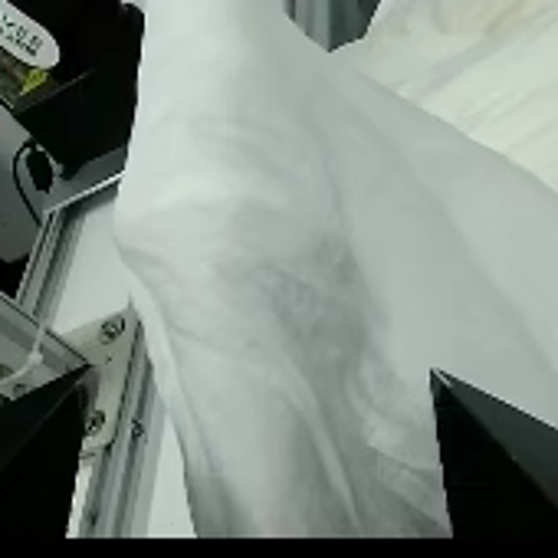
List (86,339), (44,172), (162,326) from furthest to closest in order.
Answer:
(44,172), (86,339), (162,326)

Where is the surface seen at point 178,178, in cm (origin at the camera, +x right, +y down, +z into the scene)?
(-2.1, -2.1, 15.7)

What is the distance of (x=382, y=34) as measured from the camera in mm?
463

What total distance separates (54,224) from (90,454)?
284 mm

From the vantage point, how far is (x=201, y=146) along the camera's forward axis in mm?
160

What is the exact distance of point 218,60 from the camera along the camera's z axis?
0.564 feet

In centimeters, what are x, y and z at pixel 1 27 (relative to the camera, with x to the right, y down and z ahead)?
(-21.9, -19.8, 59.5)

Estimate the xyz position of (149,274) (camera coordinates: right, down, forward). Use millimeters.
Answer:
(-27, -1, 154)

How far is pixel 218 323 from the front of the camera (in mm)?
144

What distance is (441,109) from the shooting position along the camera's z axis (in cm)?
36.2

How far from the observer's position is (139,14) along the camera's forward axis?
2.177 ft

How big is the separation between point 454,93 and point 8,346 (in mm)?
283

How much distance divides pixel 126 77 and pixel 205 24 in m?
0.474

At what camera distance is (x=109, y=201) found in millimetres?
643

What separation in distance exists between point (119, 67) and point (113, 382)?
29.1 centimetres

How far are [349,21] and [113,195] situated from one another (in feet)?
0.871

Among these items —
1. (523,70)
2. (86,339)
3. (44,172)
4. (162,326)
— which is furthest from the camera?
(44,172)

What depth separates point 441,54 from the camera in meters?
0.404

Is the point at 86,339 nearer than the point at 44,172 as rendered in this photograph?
Yes

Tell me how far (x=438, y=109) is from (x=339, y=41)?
0.343m

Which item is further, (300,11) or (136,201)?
(300,11)

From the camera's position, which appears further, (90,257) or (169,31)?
(90,257)

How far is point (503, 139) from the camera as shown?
338mm
